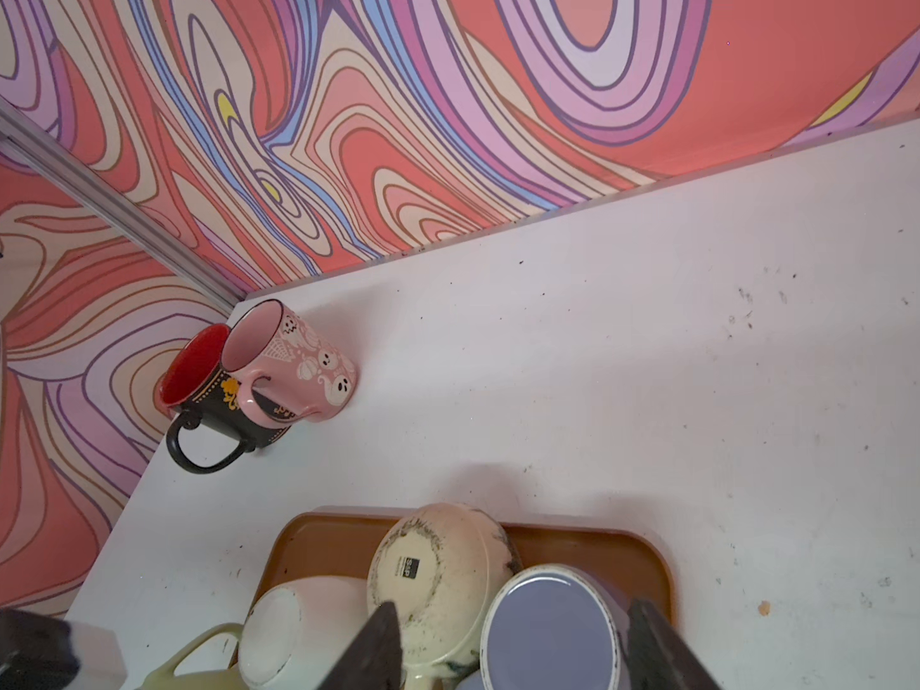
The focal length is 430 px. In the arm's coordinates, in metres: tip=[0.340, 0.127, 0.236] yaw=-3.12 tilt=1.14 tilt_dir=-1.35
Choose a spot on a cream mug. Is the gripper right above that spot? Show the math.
Cream mug: at (449, 571)
Where the gripper would land: (653, 684)
Gap right in the image: about -0.102 m
Gap up in the image: about 0.051 m
Image right, in the arm's axes = (cos(yaw), sin(yaw)) = (cos(-3.12), sin(-3.12)) = (-1.000, -0.022)
Image up, in the arm's axes = (-sin(yaw), cos(yaw)) = (0.022, -1.000)
Move = gap right * image right + gap up * image up = -0.102 * (-1.000, -0.022) + 0.051 * (0.022, -1.000) = (0.103, -0.049) m
New position = tip + move = (0.340, 0.127) + (0.103, -0.049) = (0.443, 0.078) m
Length of the move = sqrt(0.103^2 + (-0.049)^2) = 0.114 m
Lined up (within 0.02 m)? 0.114 >= 0.02, so no
